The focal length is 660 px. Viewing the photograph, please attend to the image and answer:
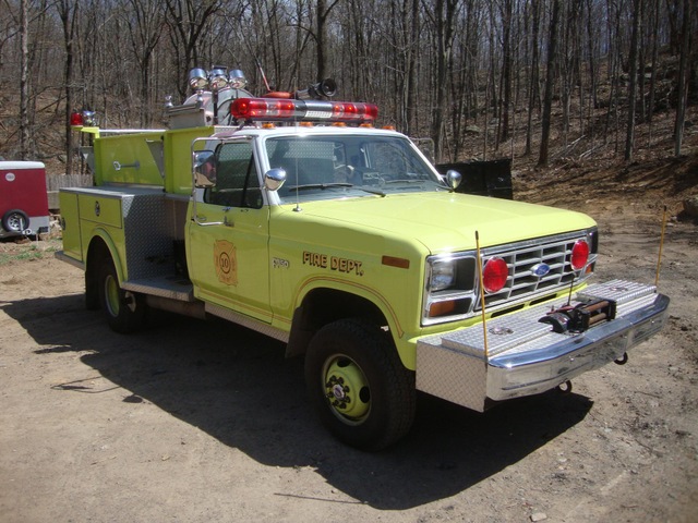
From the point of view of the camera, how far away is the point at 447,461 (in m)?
4.21

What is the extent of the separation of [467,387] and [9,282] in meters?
8.27

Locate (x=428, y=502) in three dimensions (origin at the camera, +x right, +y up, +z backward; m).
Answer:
(0.45, -1.37, -3.73)

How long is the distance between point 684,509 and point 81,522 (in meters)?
3.28

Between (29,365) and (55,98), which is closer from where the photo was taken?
(29,365)

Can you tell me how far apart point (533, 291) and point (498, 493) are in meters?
1.29

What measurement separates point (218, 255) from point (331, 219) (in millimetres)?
1382

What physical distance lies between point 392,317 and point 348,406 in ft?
2.73

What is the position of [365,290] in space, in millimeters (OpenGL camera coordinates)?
(103, -176, -3996)

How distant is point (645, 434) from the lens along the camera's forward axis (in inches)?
174

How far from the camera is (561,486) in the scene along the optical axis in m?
3.84

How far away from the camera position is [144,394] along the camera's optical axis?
5.41 metres

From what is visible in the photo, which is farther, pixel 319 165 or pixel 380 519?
pixel 319 165

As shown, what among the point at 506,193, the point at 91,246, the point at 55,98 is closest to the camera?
the point at 91,246

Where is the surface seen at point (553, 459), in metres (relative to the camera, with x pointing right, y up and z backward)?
(1.30, -1.26, -4.17)

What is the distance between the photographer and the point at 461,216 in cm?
431

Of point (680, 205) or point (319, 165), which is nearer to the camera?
point (319, 165)

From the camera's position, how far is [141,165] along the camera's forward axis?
23.5ft

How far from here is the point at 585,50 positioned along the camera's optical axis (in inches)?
1302

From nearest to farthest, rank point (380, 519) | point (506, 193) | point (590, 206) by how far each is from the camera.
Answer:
1. point (380, 519)
2. point (506, 193)
3. point (590, 206)

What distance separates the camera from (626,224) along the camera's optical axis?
1224 centimetres

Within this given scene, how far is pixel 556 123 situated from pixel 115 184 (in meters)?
22.4

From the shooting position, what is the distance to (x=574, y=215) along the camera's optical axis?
4.79m
